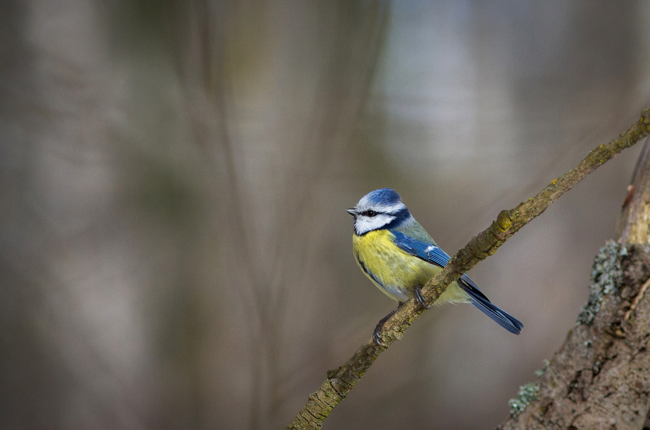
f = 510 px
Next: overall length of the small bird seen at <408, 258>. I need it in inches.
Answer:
~4.4in
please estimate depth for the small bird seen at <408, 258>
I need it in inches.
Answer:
~10.7in
